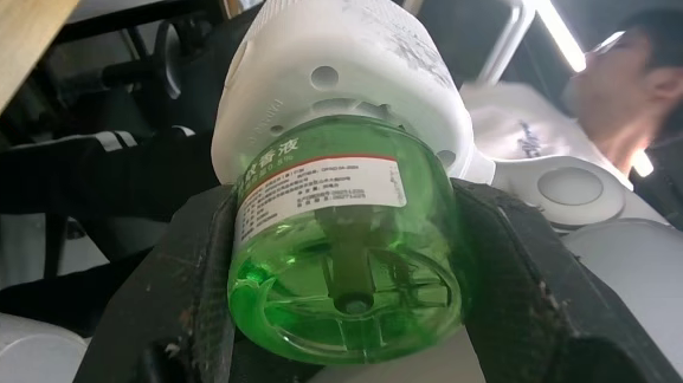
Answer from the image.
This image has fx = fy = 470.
How much is the width of the small green bottle near x=353, y=268? [meters]
0.035 meters
